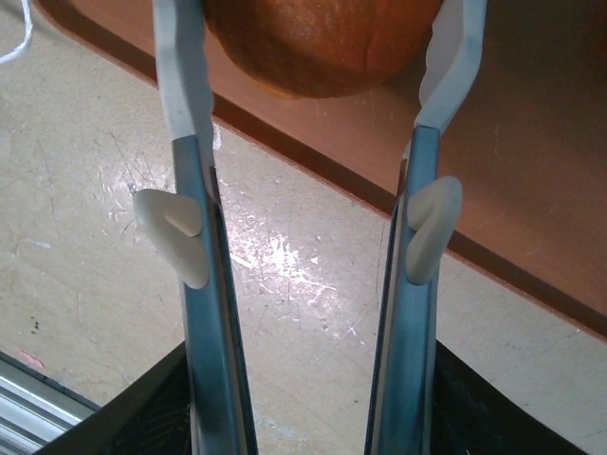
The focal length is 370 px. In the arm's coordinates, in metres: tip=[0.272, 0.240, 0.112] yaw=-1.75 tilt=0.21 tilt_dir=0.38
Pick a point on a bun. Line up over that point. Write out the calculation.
Bun: pixel (322, 38)
Going straight down, the gripper lands at: (332, 228)
Gap right in the image ≈ 0.000 m
Gap up in the image ≈ 0.080 m
Image right, in the arm's axes = (cos(yaw), sin(yaw)) = (cos(-1.75), sin(-1.75)) = (-0.178, -0.984)
Image up, in the arm's axes = (-sin(yaw), cos(yaw)) = (0.984, -0.178)
Move = gap right × image right + gap up × image up = 0.000 × (-0.178, -0.984) + 0.080 × (0.984, -0.178) = (0.079, -0.014) m
Goal = tip + move = (0.272, 0.240) + (0.079, -0.014) = (0.351, 0.226) m
Distance to move = √(0.079² + (-0.014)²) = 0.080 m
Lined up before moving (within 0.02 m)? 0.080 ≥ 0.02, so no
